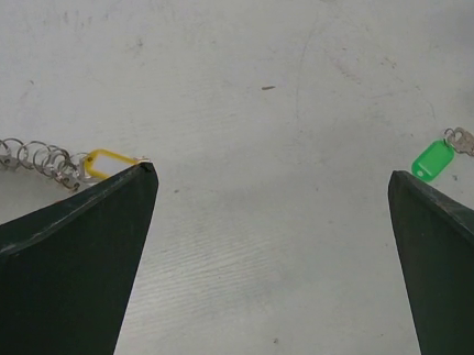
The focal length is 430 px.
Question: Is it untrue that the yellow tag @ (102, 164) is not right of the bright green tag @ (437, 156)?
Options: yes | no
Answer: no

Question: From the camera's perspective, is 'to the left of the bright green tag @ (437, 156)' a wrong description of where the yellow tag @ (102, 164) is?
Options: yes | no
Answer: no

